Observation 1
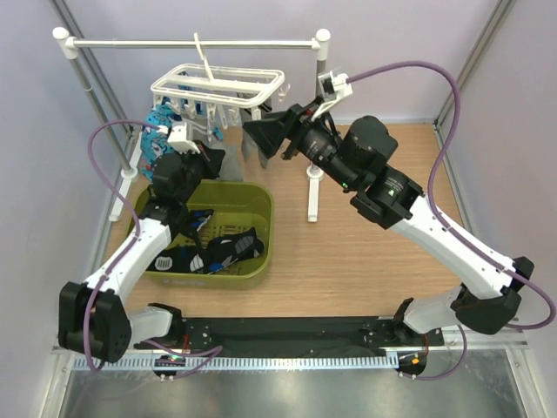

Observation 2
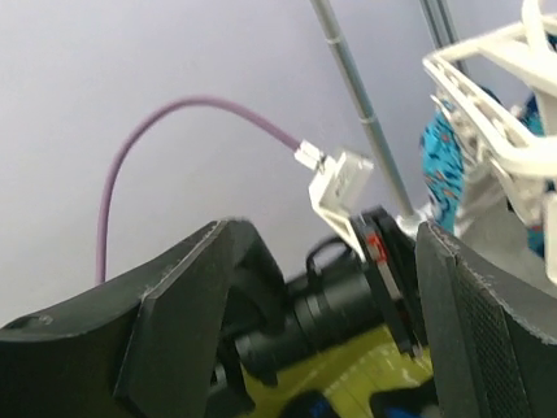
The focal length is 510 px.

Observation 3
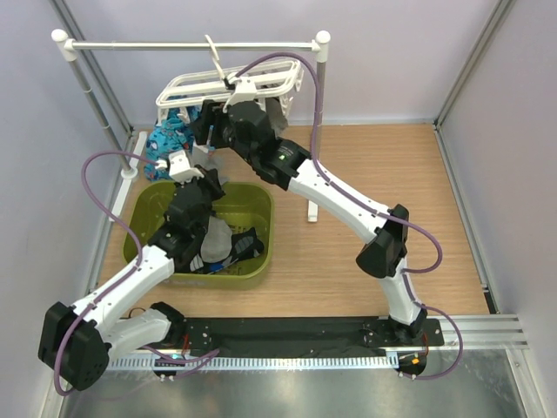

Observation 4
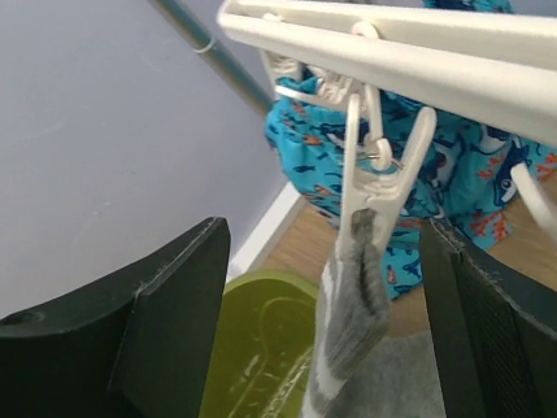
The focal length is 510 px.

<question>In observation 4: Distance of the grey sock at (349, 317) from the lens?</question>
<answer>163mm from the camera.</answer>
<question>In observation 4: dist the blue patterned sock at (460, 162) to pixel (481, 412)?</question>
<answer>Straight line: 349mm.</answer>
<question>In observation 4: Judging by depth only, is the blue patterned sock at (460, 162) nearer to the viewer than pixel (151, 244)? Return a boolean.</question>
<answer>True</answer>
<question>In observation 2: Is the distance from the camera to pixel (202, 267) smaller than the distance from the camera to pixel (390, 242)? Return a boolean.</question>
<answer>True</answer>
